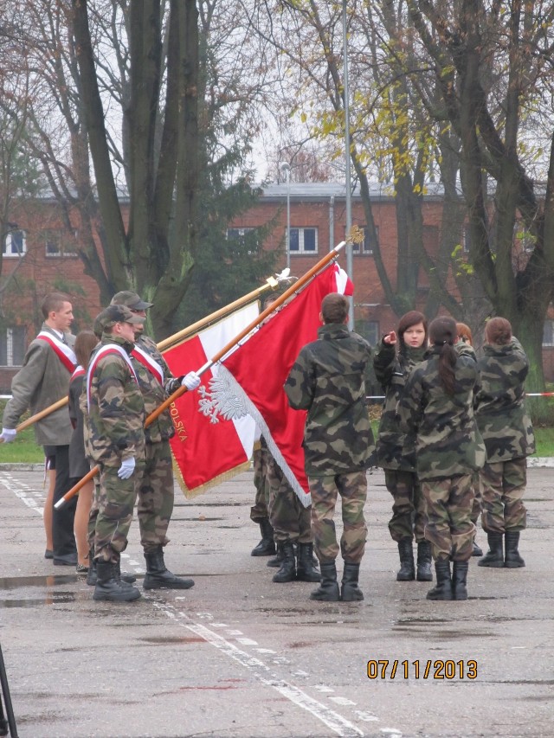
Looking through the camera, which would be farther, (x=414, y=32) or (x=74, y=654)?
(x=414, y=32)

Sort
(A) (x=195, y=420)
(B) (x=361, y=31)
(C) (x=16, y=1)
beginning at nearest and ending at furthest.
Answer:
(A) (x=195, y=420) < (C) (x=16, y=1) < (B) (x=361, y=31)

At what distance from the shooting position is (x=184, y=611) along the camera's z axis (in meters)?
16.6

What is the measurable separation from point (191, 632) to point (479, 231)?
36.8 metres

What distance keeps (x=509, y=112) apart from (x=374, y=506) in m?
20.6

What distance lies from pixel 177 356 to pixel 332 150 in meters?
39.7

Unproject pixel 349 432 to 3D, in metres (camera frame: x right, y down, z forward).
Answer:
(0.49, 0.43, 17.42)

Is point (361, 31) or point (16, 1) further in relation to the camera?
point (361, 31)

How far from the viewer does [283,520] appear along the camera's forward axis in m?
18.9

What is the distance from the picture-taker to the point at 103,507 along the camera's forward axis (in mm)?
17609

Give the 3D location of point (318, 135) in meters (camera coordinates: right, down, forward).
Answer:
(0.94, -5.24, 57.91)

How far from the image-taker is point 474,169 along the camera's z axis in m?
50.5

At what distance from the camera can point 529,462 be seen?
139 feet

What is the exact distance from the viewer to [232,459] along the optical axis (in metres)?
20.4

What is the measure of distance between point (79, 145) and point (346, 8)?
19663mm

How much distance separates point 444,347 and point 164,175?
29.4 metres

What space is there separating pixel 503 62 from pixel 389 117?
8046 millimetres

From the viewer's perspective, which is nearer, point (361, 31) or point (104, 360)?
point (104, 360)

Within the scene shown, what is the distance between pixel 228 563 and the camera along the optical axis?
825 inches

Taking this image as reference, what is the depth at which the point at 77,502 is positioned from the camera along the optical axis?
2097 centimetres

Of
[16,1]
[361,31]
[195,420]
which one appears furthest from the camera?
[361,31]

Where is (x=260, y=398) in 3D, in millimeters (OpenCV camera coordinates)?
(-120, 220, 19297)

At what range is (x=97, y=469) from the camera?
1800cm
